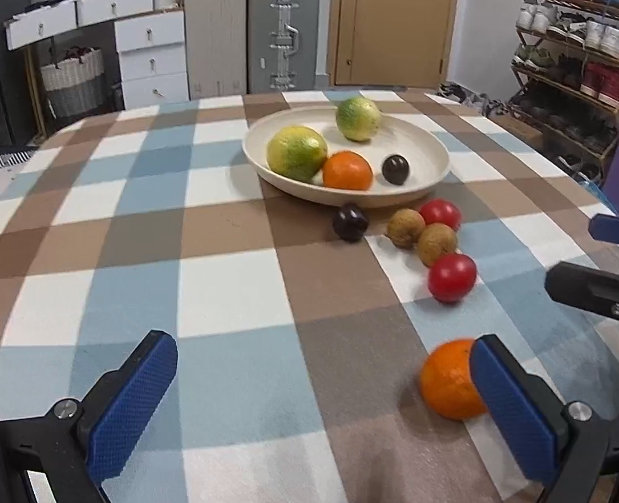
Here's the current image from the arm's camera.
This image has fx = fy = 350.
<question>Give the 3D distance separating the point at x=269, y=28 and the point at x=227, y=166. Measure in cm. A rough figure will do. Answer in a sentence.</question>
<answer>That's roughly 146 centimeters.</answer>
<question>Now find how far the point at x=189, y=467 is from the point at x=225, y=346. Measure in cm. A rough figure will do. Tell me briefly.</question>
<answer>~7 centimeters</answer>
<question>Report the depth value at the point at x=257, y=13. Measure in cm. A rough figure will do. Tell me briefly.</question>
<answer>About 136 centimeters.</answer>
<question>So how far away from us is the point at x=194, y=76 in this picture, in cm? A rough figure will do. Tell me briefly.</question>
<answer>Roughly 150 centimeters.</answer>
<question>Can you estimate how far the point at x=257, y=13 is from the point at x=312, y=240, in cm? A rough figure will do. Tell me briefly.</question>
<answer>~158 centimeters</answer>
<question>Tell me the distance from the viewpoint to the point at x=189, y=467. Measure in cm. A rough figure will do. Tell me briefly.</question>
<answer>Looks like 13 centimeters.</answer>
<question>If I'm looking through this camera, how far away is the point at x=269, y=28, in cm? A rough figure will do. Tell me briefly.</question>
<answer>Close to 141 centimeters.</answer>
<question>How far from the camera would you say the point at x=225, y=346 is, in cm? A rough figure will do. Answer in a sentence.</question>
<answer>That's 18 centimeters.</answer>
